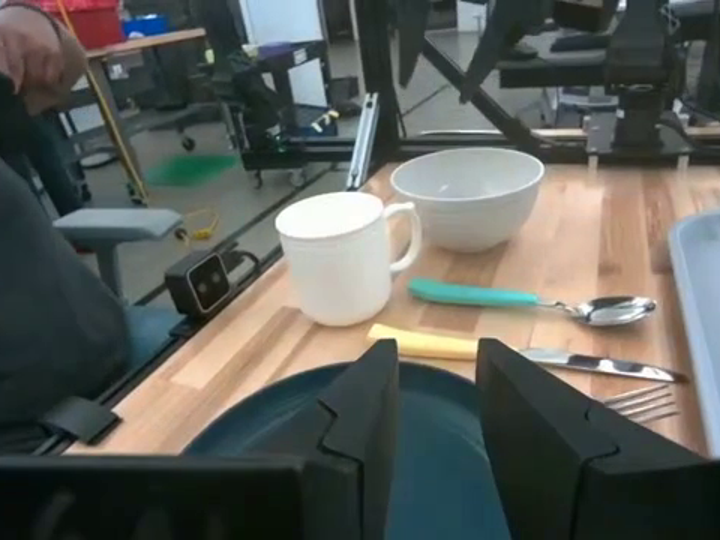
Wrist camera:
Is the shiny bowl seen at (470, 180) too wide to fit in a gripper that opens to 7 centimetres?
Yep.
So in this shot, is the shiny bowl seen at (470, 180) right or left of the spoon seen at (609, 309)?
Left.
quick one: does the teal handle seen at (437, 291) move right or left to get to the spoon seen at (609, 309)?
Right.
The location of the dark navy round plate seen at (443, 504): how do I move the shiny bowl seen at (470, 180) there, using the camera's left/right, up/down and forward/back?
Left by 6.4 centimetres, down by 22.0 centimetres, back by 30.2 centimetres.
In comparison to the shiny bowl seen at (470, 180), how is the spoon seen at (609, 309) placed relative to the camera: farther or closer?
Closer.
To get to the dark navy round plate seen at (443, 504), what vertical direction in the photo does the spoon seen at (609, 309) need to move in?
Down.
